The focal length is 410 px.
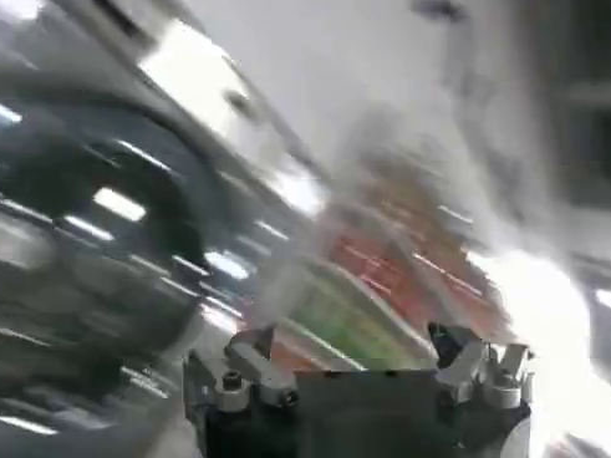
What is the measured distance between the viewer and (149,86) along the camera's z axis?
65.6 cm

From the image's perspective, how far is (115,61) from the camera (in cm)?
61.6

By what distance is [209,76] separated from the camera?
70.4 cm

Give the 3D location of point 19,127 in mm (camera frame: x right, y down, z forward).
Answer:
(-378, -134, 573)

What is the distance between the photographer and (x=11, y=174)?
1.895 feet

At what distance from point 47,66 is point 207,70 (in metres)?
0.224

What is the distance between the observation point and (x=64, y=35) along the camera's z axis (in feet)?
1.906

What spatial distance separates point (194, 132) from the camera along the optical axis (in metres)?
0.719

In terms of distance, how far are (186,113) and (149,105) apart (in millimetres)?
60

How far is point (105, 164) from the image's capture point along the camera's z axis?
0.647 m

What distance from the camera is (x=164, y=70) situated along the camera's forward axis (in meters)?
0.667

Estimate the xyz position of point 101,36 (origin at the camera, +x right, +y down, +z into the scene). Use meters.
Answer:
(-0.287, -0.271, 0.605)

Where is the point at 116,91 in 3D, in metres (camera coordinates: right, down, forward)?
(-0.276, -0.201, 0.627)

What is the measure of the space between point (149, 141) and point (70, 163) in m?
0.117

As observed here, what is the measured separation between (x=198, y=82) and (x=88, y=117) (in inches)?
6.92

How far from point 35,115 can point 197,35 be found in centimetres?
26.7

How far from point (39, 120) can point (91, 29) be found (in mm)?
145

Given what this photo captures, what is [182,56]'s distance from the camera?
67.3 cm
